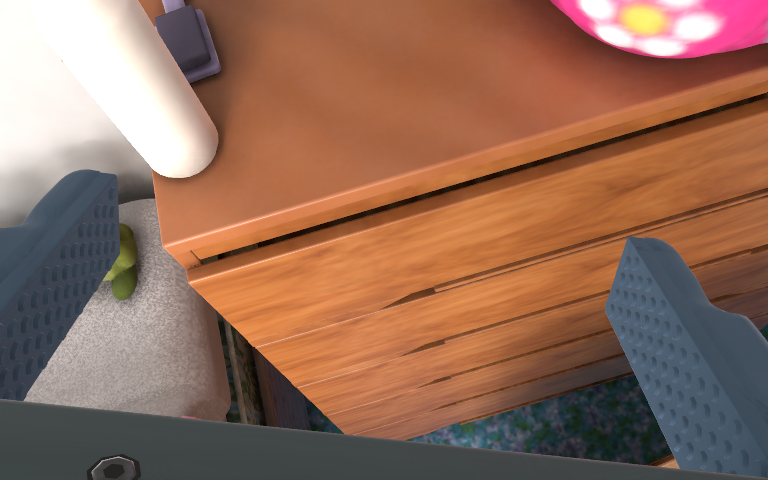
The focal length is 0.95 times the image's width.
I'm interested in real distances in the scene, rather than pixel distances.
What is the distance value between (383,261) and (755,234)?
1.782ft

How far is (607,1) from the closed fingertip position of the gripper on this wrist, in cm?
48.4

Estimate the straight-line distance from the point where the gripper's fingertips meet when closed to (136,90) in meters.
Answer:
0.430

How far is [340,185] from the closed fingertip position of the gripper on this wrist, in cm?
47.4

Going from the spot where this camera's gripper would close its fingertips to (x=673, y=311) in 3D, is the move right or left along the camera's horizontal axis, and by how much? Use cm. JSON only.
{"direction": "right", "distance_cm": 5.6}

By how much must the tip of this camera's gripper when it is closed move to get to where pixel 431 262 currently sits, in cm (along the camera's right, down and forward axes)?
(5.3, 2.3, 60.8)

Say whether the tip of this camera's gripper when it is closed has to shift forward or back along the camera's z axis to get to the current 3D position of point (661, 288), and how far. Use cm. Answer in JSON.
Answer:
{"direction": "back", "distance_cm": 2.1}

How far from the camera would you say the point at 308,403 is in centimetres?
180.4

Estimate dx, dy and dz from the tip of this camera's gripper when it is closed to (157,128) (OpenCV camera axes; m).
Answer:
(-0.177, -0.089, 0.418)

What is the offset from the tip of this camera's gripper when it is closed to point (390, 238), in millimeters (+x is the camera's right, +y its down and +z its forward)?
(9, -2, 531)

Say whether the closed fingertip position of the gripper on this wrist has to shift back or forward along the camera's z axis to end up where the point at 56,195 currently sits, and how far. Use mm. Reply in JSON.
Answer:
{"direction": "back", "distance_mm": 22}

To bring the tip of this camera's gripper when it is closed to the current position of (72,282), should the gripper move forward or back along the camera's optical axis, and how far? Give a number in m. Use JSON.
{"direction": "back", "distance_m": 0.027}

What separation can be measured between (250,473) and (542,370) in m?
1.339

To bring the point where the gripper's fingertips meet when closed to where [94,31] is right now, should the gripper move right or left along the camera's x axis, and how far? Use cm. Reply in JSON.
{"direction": "left", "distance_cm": 18.8}

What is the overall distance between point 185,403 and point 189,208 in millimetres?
610

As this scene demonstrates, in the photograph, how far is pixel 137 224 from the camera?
1324 millimetres

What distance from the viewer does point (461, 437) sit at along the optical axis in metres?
1.724

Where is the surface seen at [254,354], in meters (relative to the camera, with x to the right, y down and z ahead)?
(-0.263, 0.233, 1.493)

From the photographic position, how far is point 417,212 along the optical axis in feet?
2.198

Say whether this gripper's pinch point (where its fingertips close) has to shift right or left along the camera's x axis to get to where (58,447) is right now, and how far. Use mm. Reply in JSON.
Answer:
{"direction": "left", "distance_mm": 28}
